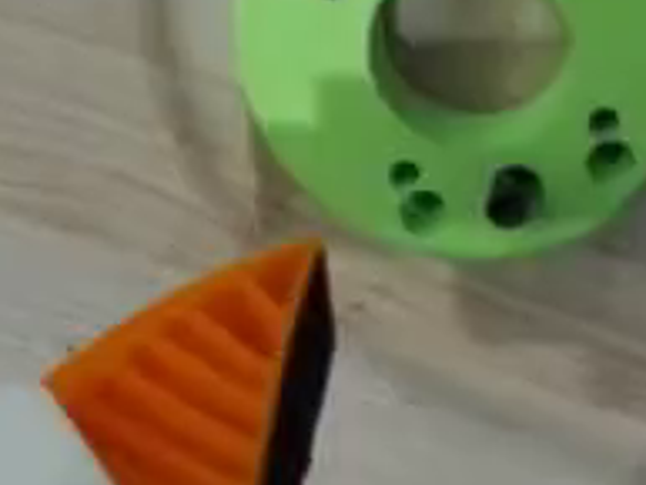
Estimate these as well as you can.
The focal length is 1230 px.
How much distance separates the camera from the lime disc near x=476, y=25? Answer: Roughly 24.0cm.
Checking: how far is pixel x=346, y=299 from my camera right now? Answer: I'd say 27.7cm.
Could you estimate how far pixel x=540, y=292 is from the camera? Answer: Pixel x=540, y=292 sits about 26.7cm away.
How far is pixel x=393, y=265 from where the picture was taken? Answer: The camera is 27.1cm from pixel x=393, y=265.
